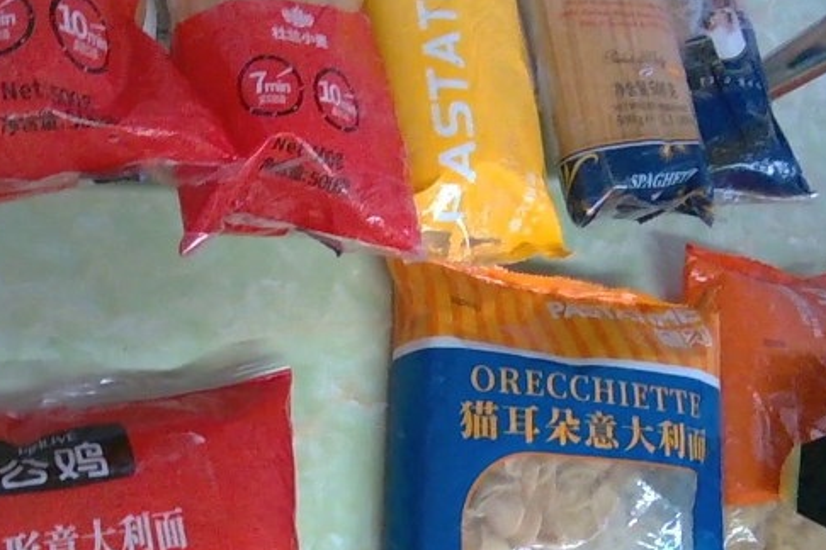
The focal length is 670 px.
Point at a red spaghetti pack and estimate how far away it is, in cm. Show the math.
Pixel: (288, 70)
Opposite edges: (291, 0), (301, 229)
Size in the image = sqrt((301 - 291)^2 + (229 - 0)^2) = 229 px
Actual size ≈ 7.2 cm
Depth = focal length * actual size / size in the image = 670 * 7.2 / 229 = 21.1 cm
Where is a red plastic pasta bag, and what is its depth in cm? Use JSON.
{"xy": [46, 87], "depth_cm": 16.8}
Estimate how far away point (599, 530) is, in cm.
28.4
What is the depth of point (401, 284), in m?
0.313
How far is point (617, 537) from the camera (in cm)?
28.6
